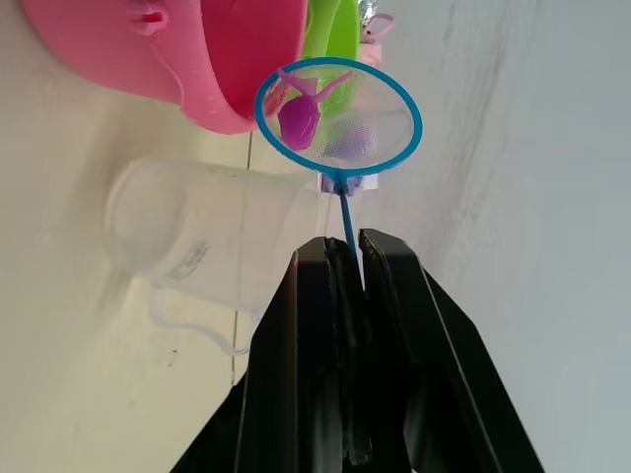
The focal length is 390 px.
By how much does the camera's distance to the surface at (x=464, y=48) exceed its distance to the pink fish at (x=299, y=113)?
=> The gap is 426 millimetres.
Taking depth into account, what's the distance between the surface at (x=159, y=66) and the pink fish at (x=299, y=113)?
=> Around 58 millimetres, point to point.
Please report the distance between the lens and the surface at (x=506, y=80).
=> Roughly 605 millimetres from the viewpoint.
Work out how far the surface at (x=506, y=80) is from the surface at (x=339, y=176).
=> About 578 millimetres.
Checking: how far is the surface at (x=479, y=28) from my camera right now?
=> Its depth is about 587 millimetres.
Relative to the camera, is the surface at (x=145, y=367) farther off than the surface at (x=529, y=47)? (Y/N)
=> N
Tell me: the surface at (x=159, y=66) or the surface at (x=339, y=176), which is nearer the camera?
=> The surface at (x=159, y=66) is nearer.
